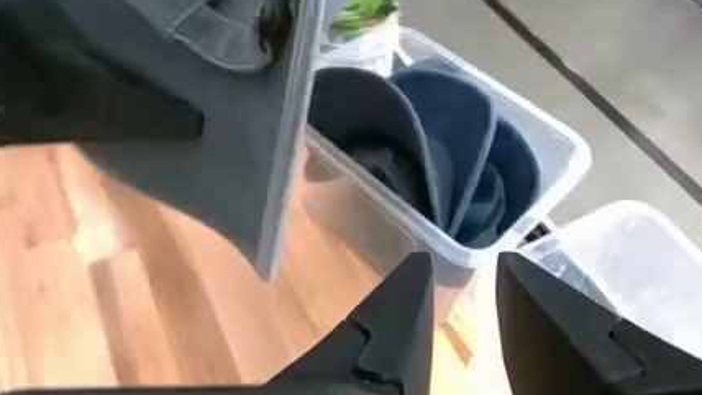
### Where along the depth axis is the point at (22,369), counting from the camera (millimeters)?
473

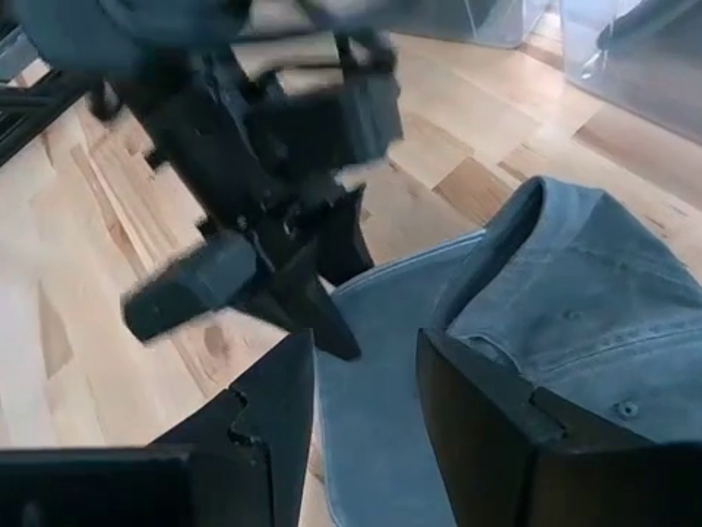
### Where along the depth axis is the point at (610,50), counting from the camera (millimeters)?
357

